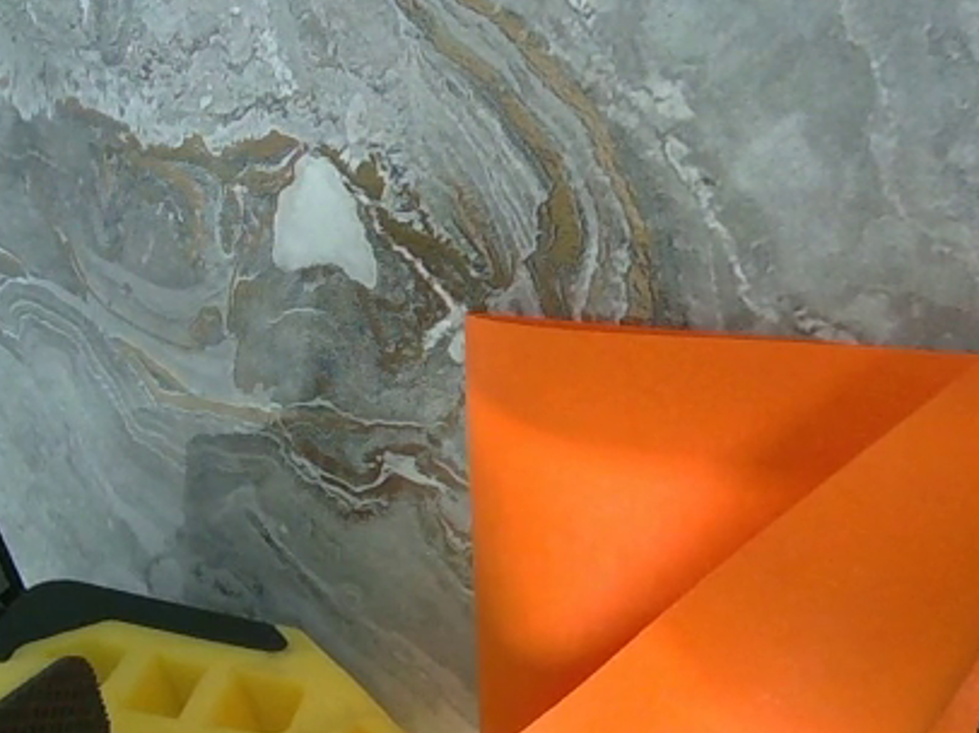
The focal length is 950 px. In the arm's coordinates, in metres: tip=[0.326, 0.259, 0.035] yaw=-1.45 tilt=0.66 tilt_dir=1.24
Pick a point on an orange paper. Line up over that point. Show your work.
Orange paper: at (765, 558)
Spot straight below the gripper: (602, 660)
Error right in the image: about 0.017 m
Error up in the image: about 0.014 m
Image right, in the arm's axes = (cos(yaw), sin(yaw)) = (cos(-1.45), sin(-1.45)) = (0.121, -0.993)
Image up, in the arm's axes = (-sin(yaw), cos(yaw)) = (0.993, 0.121)
Move = error right * image right + error up * image up = 0.017 * (0.121, -0.993) + 0.014 * (0.993, 0.121) = (0.016, -0.015) m
Target = tip + move = (0.326, 0.259) + (0.016, -0.015) = (0.342, 0.244) m
Distance to move = sqrt(0.016^2 + (-0.015)^2) = 0.022 m
Lined up before the move (within 0.02 m)? 0.022 >= 0.02, so no
